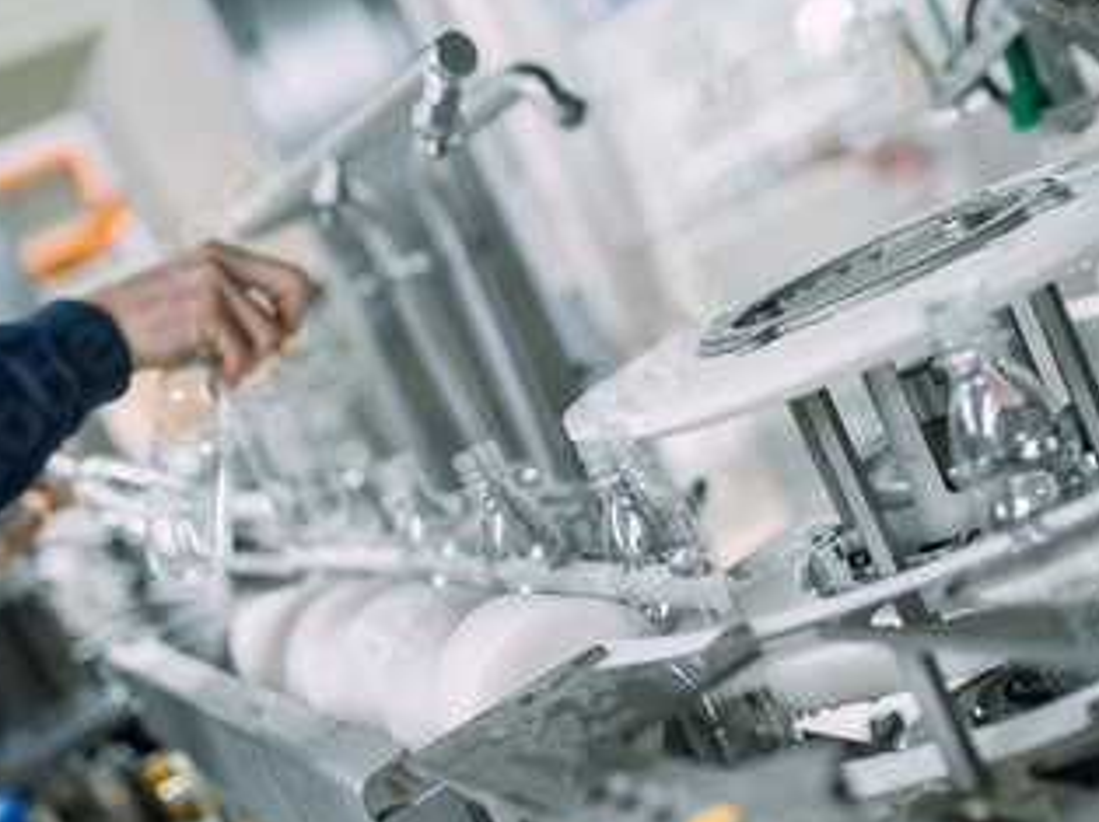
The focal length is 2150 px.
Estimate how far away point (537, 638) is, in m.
1.147
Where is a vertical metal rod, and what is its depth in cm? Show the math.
Position in the image: (491, 330)
Edge pixels: (414, 152), (561, 477)
Size in pixels = sqrt((561 - 414)^2 + (477 - 152)^2) = 357 px
Real size ≈ 28.9 cm
Distance = focal length * real size / size in pixels = 2150 * 28.9 / 357 = 174.0 cm
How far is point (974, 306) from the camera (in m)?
1.035
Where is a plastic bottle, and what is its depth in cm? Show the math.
Position in the image: (677, 592)
Edge pixels: (600, 431), (754, 753)
Size in pixels = sqrt((754 - 600)^2 + (753 - 431)^2) = 357 px
Real size ≈ 19.5 cm
Distance = focal length * real size / size in pixels = 2150 * 19.5 / 357 = 117.4 cm
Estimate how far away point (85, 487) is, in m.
1.732
